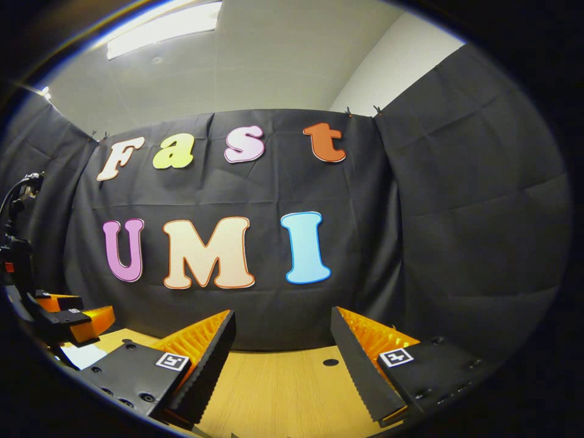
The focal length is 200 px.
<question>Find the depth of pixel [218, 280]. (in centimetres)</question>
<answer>It's about 65 centimetres away.</answer>
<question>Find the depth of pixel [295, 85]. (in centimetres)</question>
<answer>It's about 171 centimetres away.</answer>
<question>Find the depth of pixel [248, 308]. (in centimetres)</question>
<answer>It's about 64 centimetres away.</answer>
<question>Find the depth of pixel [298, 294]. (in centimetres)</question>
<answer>It's about 68 centimetres away.</answer>
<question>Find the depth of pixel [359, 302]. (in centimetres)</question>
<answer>It's about 71 centimetres away.</answer>
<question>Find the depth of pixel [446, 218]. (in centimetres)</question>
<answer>It's about 54 centimetres away.</answer>
